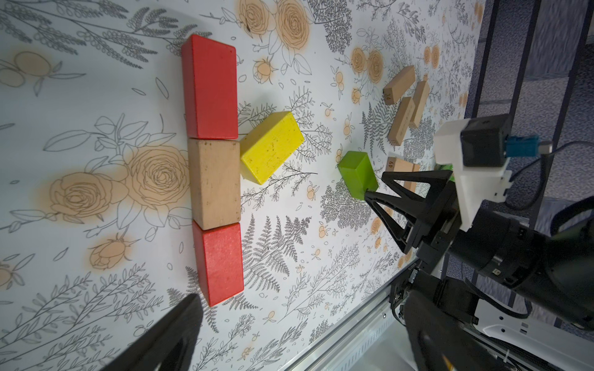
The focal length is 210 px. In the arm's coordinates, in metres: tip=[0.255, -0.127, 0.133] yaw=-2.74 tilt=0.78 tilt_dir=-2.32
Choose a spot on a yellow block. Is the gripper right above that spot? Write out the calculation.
Yellow block: pixel (275, 138)
Where the gripper would land: (223, 238)
Gap right in the image ≈ 0.046 m
Gap up in the image ≈ 0.071 m
Image right, in the arm's axes = (cos(yaw), sin(yaw)) = (cos(-2.74), sin(-2.74)) = (-0.920, -0.391)
Image up, in the arm's axes = (-sin(yaw), cos(yaw)) = (0.391, -0.920)
Move = gap right * image right + gap up * image up = 0.046 * (-0.920, -0.391) + 0.071 * (0.391, -0.920) = (-0.015, -0.083) m
New position = tip + move = (0.255, -0.127) + (-0.015, -0.083) = (0.240, -0.210) m
Length of the move = sqrt((-0.015)^2 + (-0.083)^2) = 0.084 m
Lined up (within 0.02 m)? 0.084 >= 0.02, so no
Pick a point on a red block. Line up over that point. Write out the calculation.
Red block: pixel (209, 65)
Where the gripper would land: (223, 238)
Gap right in the image ≈ -0.004 m
Gap up in the image ≈ 0.113 m
Image right, in the arm's axes = (cos(yaw), sin(yaw)) = (cos(-2.74), sin(-2.74)) = (-0.920, -0.391)
Image up, in the arm's axes = (-sin(yaw), cos(yaw)) = (0.391, -0.920)
Move = gap right * image right + gap up * image up = -0.004 * (-0.920, -0.391) + 0.113 * (0.391, -0.920) = (0.048, -0.102) m
New position = tip + move = (0.255, -0.127) + (0.048, -0.102) = (0.303, -0.229) m
Length of the move = sqrt(0.048^2 + (-0.102)^2) = 0.113 m
Lined up before the move (within 0.02 m)? 0.113 >= 0.02, so no
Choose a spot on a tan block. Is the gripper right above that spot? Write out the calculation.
Tan block: pixel (213, 156)
Where the gripper would land: (223, 238)
Gap right in the image ≈ -0.005 m
Gap up in the image ≈ 0.058 m
Image right, in the arm's axes = (cos(yaw), sin(yaw)) = (cos(-2.74), sin(-2.74)) = (-0.920, -0.391)
Image up, in the arm's axes = (-sin(yaw), cos(yaw)) = (0.391, -0.920)
Move = gap right * image right + gap up * image up = -0.005 * (-0.920, -0.391) + 0.058 * (0.391, -0.920) = (0.027, -0.051) m
New position = tip + move = (0.255, -0.127) + (0.027, -0.051) = (0.282, -0.178) m
Length of the move = sqrt(0.027^2 + (-0.051)^2) = 0.058 m
Lined up (within 0.02 m)? 0.058 >= 0.02, so no
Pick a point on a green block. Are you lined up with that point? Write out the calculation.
Green block: pixel (355, 169)
Where the gripper would land: (223, 238)
Gap right in the image ≈ 0.165 m
Gap up in the image ≈ 0.038 m
Image right, in the arm's axes = (cos(yaw), sin(yaw)) = (cos(-2.74), sin(-2.74)) = (-0.920, -0.391)
Image up, in the arm's axes = (-sin(yaw), cos(yaw)) = (0.391, -0.920)
Move = gap right * image right + gap up * image up = 0.165 * (-0.920, -0.391) + 0.038 * (0.391, -0.920) = (-0.137, -0.099) m
New position = tip + move = (0.255, -0.127) + (-0.137, -0.099) = (0.118, -0.226) m
Length of the move = sqrt((-0.137)^2 + (-0.099)^2) = 0.169 m
Lined up (within 0.02 m)? 0.169 >= 0.02, so no
